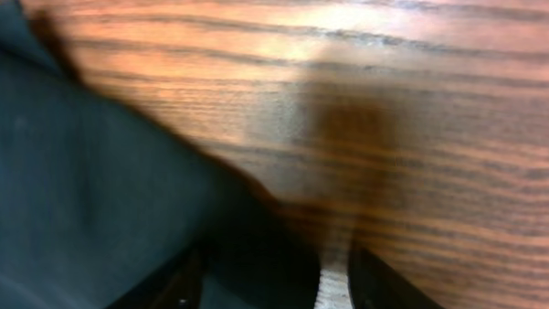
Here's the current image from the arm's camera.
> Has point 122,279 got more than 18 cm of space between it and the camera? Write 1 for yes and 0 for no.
0
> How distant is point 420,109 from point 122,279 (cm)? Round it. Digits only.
12
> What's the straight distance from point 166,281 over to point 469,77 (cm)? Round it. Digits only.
10
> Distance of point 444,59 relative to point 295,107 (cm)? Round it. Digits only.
4
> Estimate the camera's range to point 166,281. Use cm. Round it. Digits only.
7
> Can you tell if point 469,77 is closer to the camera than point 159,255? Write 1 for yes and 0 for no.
1
